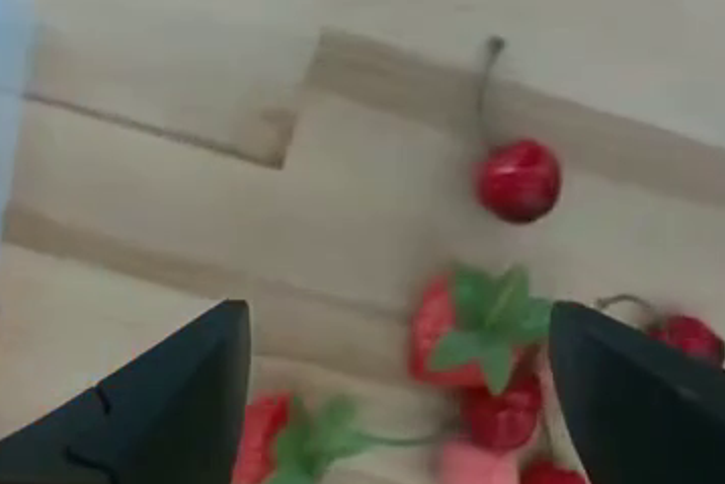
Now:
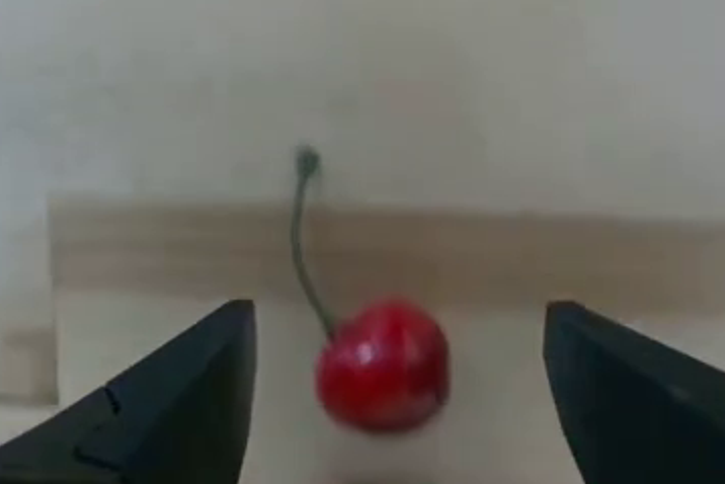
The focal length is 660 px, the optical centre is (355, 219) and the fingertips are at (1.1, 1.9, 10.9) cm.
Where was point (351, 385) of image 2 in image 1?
[498, 185]
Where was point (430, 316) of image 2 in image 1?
[555, 157]
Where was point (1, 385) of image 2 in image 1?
[245, 145]
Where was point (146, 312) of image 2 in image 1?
[363, 118]
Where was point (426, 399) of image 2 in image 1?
[538, 207]
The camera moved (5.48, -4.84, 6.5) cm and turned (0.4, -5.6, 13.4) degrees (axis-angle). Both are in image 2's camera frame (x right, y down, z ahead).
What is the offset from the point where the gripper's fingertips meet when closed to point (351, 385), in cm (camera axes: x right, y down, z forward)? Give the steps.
Match in image 1: (498, 185)
Lens distortion: small
With the camera's turn undone = (498, 185) rotated by (-0.4, 5.6, -13.4) degrees = (555, 148)
Disparity in y = 148 - 385 = -237 px
Pixels from centre = 148 - 219 = -71 px
Depth = (focal length × move down - pixels from centre × move ahead) / disparity = (660 × (-4.84) - (-71) × 6.5) / (-237) = (-3194.4 - (-461.5)) / (-237) = -2732.9 / (-237) = 11.5 cm
Right of the camera = (x - centre x) × depth / focal length = (351 - 355) × 11.5 / 660 = -0.1 cm
Down from the camera = (y - centre y) × depth / focal length = (385 - 219) × 11.5 / 660 = 2.9 cm
From the fingertips = (right, down, depth) - fingertips = (-0.1, 2.9, 11.5) - (1.1, 1.9, 10.9) = (-1.2, 1.0, 0.6) cm
If I closed now, would that point be between the fingertips? maybe
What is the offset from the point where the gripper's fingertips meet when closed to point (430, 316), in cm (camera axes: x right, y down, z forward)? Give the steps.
Match in image 1: (555, 157)
Lens distortion: small
With the camera's turn undone = (555, 157) rotated by (-0.4, 5.6, -13.4) degrees = (607, 106)
Disparity in y = 106 - 316 = -210 px
Pixels from centre = 106 - 219 = -113 px
Depth = (focal length × move down - pixels from centre × move ahead) / disparity = (660 × (-4.84) - (-113) × 6.5) / (-210) = (-3194.4 - (-734.5)) / (-210) = -2459.9 / (-210) = 11.7 cm
Right of the camera = (x - centre x) × depth / focal length = (430 - 355) × 11.7 / 660 = 1.3 cm
Down from the camera = (y - centre y) × depth / focal length = (316 - 219) × 11.7 / 660 = 1.7 cm
From the fingertips = (right, down, depth) - fingertips = (1.3, 1.7, 11.7) - (1.1, 1.9, 10.9) = (0.2, -0.2, 0.8) cm
If I closed now, would that point be between the fingertips? maybe
